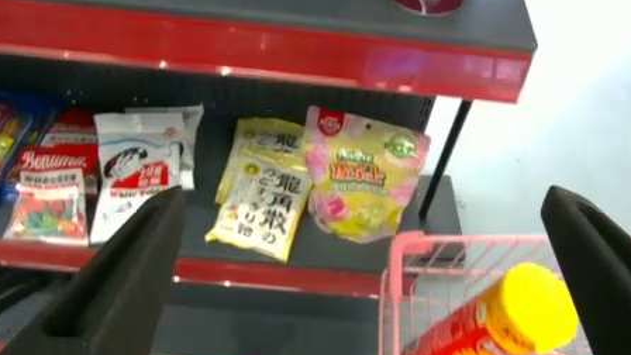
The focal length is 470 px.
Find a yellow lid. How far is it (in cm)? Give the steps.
Position in the image: (535, 300)
Edges: (518, 265), (558, 345)
Span in the image = sqrt((558 - 518)^2 + (345 - 265)^2) = 89 px
True span: about 6.7 cm
Depth = focal length * true span / span in the image = 470 * 6.7 / 89 = 35.4 cm
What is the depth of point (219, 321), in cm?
106.8
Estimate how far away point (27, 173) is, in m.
0.737
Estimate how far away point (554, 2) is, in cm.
213.1
